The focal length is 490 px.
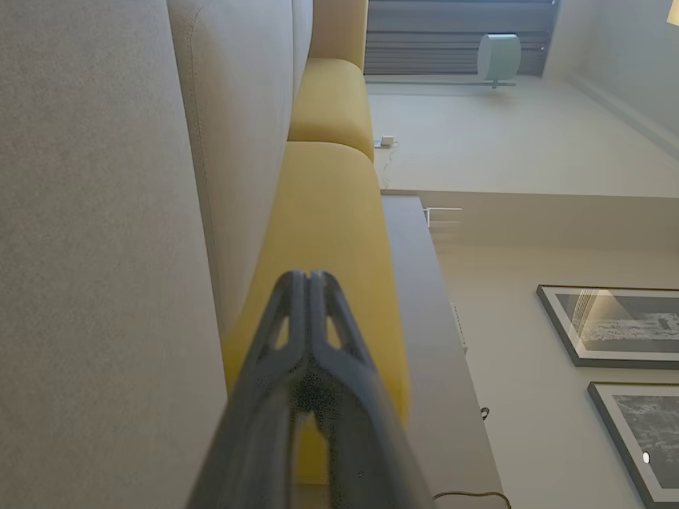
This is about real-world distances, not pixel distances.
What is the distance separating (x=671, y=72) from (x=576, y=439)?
7.818 feet

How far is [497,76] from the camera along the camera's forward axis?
10.873 ft

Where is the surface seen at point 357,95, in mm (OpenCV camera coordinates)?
(81, -738, 2251)

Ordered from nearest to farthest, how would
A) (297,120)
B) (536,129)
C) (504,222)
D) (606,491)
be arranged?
(606,491)
(297,120)
(504,222)
(536,129)

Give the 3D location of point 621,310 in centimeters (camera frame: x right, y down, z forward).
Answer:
(110.1, 21.8, 198.0)

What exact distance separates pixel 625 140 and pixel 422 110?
1.15m

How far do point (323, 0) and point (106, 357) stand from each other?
2776 millimetres

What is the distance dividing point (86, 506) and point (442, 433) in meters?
0.98

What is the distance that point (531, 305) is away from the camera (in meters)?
2.00

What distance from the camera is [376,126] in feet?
9.11

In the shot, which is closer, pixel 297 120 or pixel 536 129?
pixel 297 120

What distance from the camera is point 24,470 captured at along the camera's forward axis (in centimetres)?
20.0

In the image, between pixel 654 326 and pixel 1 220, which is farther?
pixel 654 326

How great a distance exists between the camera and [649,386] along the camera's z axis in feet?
5.42

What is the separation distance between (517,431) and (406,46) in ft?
9.72

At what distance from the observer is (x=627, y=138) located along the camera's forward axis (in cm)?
284.7

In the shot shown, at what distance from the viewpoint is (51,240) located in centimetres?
21.0

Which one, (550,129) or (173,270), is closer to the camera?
(173,270)

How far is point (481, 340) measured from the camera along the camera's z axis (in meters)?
1.81

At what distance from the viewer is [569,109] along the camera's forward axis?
321.7 cm

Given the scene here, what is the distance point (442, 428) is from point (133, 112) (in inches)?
40.68

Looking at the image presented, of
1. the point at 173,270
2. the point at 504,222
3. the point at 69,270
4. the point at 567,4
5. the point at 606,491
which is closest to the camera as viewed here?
the point at 69,270

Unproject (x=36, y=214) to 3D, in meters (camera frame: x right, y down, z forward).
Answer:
(-0.130, -0.017, 0.199)
